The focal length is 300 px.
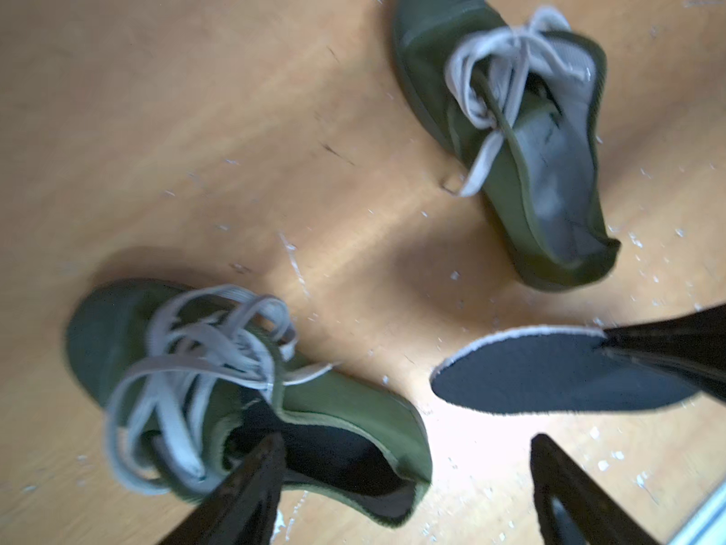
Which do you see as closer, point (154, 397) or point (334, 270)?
point (154, 397)

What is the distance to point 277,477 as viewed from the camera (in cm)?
9.4

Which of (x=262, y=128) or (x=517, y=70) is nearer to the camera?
(x=517, y=70)

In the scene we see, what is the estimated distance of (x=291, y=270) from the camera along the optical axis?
0.849ft

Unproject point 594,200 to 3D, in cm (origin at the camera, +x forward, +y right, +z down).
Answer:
(20.7, 17.1, -4.9)

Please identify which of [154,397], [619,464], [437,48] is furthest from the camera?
[619,464]

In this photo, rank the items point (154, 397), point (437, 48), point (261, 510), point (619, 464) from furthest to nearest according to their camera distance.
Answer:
point (619, 464) → point (437, 48) → point (154, 397) → point (261, 510)

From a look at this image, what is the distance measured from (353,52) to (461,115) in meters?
0.122

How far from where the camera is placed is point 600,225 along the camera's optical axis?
212mm

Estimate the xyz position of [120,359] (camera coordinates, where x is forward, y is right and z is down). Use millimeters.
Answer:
(215, -155, 52)

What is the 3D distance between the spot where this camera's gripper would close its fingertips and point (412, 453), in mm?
132

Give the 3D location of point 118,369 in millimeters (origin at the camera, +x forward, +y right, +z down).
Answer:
(215, -155, 59)

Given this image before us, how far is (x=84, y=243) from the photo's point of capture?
0.256 m

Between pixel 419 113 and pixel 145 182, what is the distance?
0.734ft

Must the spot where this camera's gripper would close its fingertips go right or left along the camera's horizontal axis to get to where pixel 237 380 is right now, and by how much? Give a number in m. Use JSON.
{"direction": "left", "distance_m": 0.073}

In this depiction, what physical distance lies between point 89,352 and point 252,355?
12.4 cm

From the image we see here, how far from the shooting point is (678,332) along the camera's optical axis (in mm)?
128

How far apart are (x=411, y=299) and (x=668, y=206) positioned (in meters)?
0.274

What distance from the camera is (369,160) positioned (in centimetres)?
26.3

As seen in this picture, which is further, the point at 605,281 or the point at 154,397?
the point at 605,281

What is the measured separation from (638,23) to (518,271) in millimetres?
270

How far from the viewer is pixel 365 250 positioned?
26.1 cm

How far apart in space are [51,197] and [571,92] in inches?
14.95

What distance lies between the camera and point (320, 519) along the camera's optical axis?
25.4 centimetres

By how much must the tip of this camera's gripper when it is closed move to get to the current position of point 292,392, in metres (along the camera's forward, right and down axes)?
(0.099, -0.053, 0.018)

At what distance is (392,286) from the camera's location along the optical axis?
0.261m

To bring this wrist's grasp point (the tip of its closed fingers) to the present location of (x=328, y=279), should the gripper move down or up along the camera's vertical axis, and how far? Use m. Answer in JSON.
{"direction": "up", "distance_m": 0.045}
